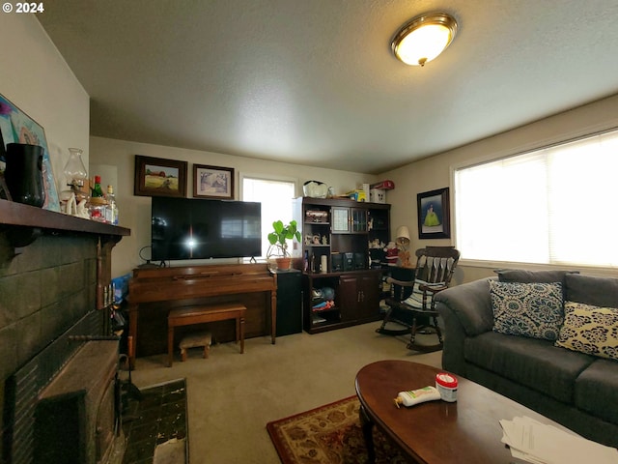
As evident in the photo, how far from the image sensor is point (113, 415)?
1360 millimetres

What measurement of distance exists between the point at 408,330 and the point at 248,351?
1973 millimetres

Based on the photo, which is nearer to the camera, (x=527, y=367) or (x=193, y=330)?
(x=527, y=367)

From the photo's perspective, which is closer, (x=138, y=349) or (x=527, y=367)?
(x=527, y=367)

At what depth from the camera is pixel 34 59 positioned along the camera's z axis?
1.33 meters

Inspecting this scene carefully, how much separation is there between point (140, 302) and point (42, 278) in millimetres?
1541

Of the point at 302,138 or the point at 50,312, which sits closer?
the point at 50,312

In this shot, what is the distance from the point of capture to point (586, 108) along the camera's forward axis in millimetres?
2248

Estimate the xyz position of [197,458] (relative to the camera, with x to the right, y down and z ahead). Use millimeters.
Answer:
(-614, 1247, 1362)

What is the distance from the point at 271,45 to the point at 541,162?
286cm

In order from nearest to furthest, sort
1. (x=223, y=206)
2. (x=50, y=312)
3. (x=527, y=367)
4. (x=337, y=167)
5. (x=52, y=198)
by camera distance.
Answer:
(x=50, y=312)
(x=52, y=198)
(x=527, y=367)
(x=223, y=206)
(x=337, y=167)

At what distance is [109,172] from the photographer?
97.4 inches

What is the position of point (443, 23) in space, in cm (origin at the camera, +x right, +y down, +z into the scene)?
(74, -114, 135)

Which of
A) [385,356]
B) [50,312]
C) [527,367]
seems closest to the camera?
[50,312]

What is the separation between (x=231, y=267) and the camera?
300cm

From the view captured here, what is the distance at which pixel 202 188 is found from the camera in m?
3.24

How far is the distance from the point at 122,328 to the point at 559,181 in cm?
435

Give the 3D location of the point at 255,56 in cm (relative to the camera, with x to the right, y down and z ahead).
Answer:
(-35, -115, 162)

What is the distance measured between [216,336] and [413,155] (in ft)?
11.8

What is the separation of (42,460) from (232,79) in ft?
7.25

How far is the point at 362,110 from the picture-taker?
2324 mm

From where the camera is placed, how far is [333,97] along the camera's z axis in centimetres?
209

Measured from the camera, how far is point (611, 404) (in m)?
1.27
